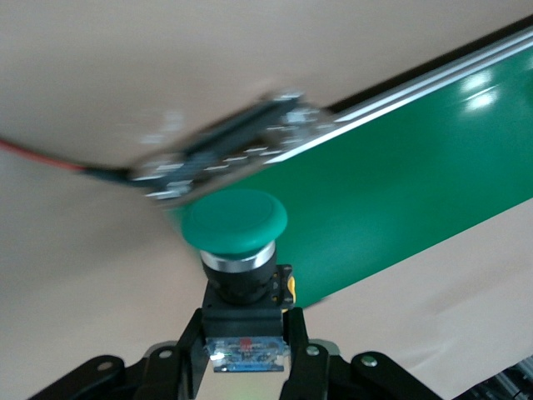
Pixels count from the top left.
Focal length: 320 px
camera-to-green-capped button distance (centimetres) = 11.0
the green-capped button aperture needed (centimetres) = 3.6
